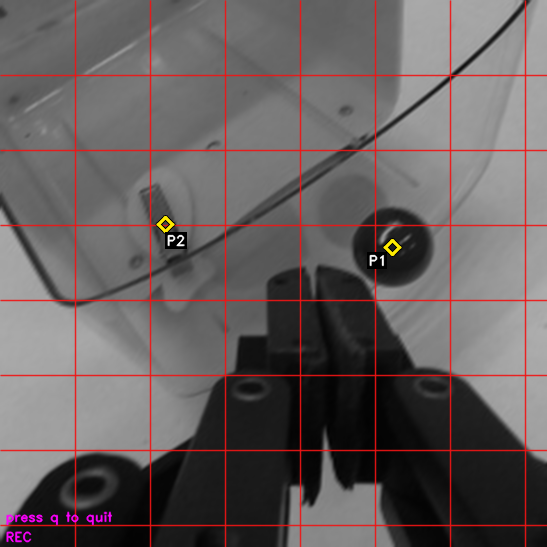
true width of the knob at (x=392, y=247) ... 1.5 centimeters
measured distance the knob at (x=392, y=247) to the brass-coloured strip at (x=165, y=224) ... 10.2 centimeters
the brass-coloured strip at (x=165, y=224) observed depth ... 17.3 centimeters
